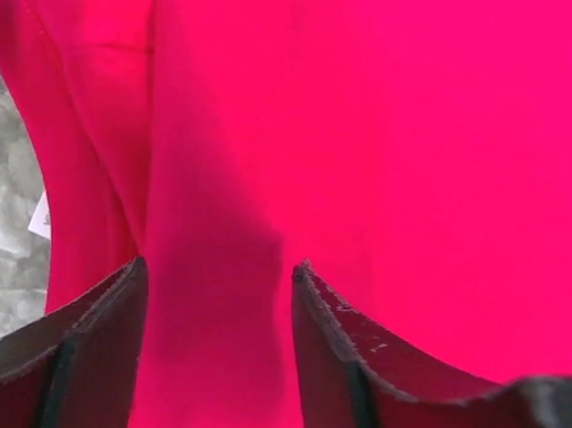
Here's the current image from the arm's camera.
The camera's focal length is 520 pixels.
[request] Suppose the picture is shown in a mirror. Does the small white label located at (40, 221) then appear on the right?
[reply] yes
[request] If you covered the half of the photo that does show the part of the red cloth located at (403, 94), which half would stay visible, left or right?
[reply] left
